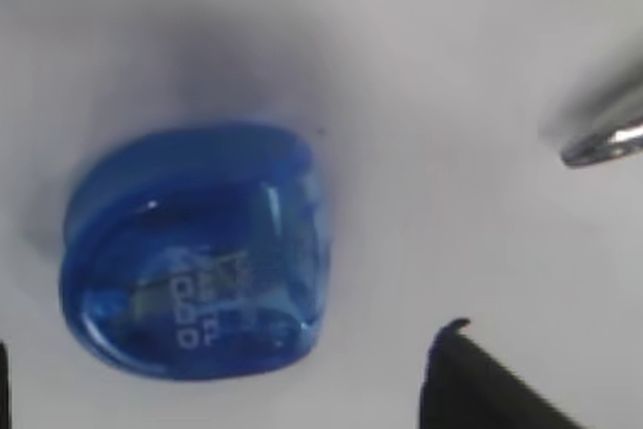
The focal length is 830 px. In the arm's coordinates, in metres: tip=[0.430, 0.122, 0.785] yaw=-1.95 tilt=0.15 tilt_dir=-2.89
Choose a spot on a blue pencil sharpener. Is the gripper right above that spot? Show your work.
Blue pencil sharpener: at (201, 245)
Where the gripper would land: (215, 378)
Gap right in the image ≈ -0.002 m
Gap up in the image ≈ 0.023 m
Image right, in the arm's axes = (cos(yaw), sin(yaw)) = (cos(-1.95), sin(-1.95)) = (-0.370, -0.929)
Image up, in the arm's axes = (-sin(yaw), cos(yaw)) = (0.929, -0.370)
Move = gap right × image right + gap up × image up = -0.002 × (-0.370, -0.929) + 0.023 × (0.929, -0.370) = (0.022, -0.007) m
Goal = tip + move = (0.430, 0.122) + (0.022, -0.007) = (0.452, 0.115) m
Length of the move = √(0.022² + (-0.007)²) = 0.023 m
Lined up (within 0.02 m)? 0.023 ≥ 0.02, so no
